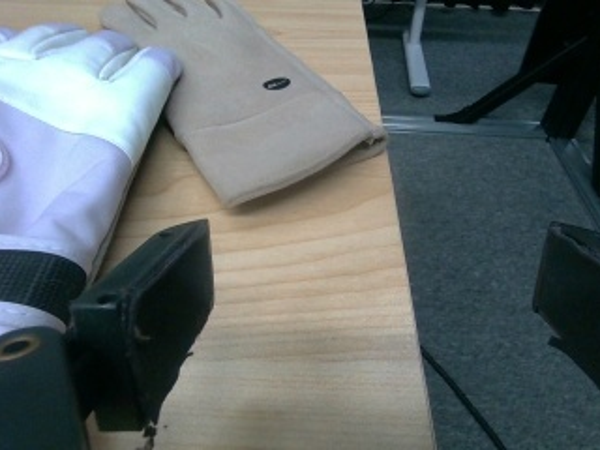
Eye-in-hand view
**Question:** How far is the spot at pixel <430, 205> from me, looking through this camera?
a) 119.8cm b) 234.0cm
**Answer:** a) 119.8cm

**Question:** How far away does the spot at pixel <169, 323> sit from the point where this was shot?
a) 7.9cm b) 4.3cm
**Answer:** a) 7.9cm

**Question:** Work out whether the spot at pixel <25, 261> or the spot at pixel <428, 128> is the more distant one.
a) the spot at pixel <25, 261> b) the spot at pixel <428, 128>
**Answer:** b) the spot at pixel <428, 128>

